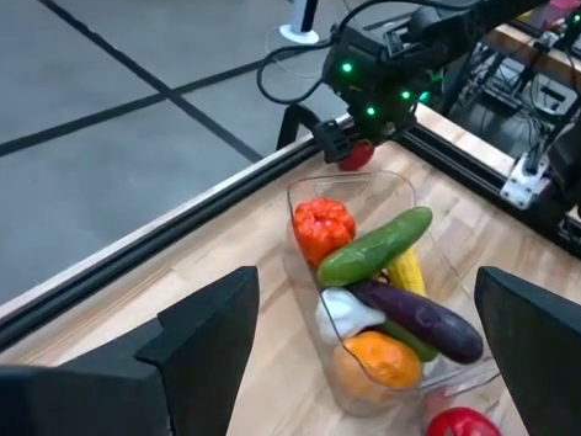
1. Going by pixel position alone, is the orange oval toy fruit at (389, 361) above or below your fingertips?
below
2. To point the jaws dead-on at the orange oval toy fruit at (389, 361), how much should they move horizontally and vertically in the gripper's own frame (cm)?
right 4.1; down 20.7
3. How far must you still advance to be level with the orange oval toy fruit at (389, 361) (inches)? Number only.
8.6
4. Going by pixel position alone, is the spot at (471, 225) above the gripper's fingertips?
yes
